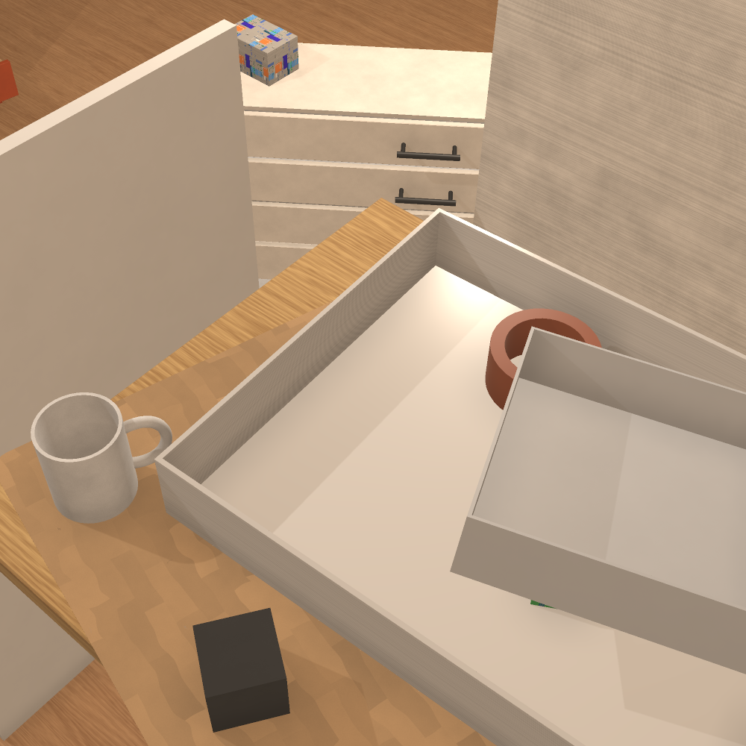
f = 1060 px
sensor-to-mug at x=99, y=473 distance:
33.4 inches
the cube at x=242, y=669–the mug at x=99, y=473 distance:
8.2 inches
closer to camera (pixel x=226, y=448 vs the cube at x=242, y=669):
The cube at x=242, y=669
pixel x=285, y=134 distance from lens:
72.5 inches
